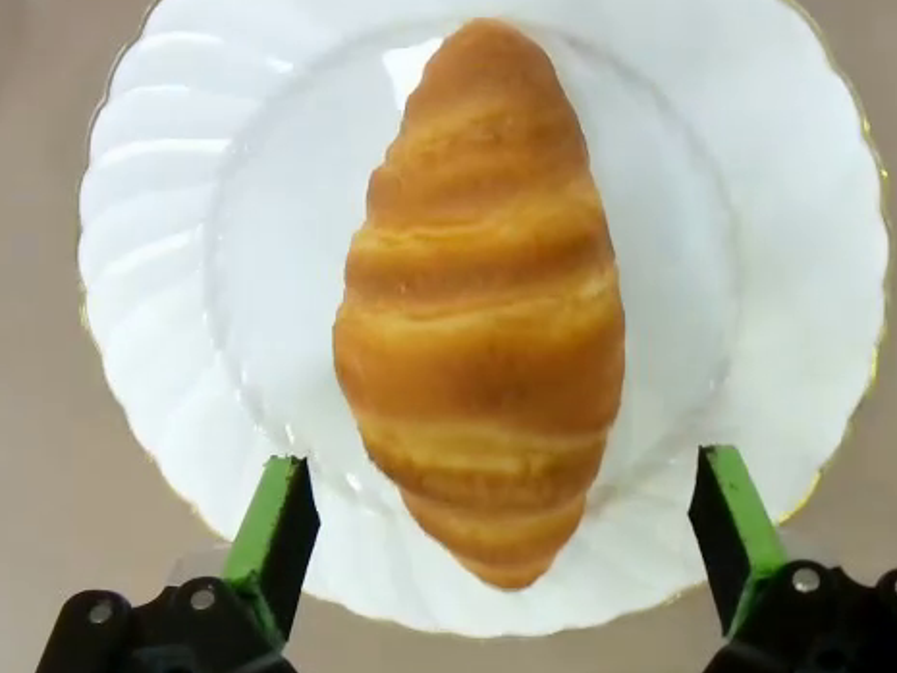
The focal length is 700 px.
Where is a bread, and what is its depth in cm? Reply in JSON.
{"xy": [481, 317], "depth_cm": 14.0}
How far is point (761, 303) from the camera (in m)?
0.170
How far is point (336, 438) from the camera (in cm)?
19.7
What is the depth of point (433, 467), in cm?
15.2
